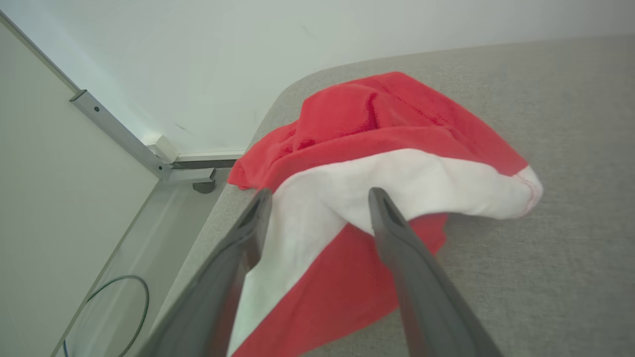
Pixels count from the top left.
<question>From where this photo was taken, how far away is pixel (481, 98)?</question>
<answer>It's 23.8 cm away.</answer>
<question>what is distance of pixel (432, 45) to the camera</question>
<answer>Roughly 40.9 cm.</answer>
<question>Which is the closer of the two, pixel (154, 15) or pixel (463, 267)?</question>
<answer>Pixel (463, 267) is closest.</answer>
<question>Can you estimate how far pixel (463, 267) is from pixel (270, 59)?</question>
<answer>roughly 50.3 cm</answer>
